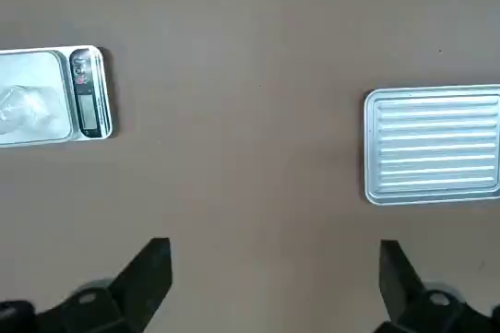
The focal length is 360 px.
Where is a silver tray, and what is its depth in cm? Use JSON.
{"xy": [439, 143], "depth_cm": 60.7}
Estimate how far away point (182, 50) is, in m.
0.571
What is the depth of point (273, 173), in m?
0.609
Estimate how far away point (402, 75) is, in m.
0.589
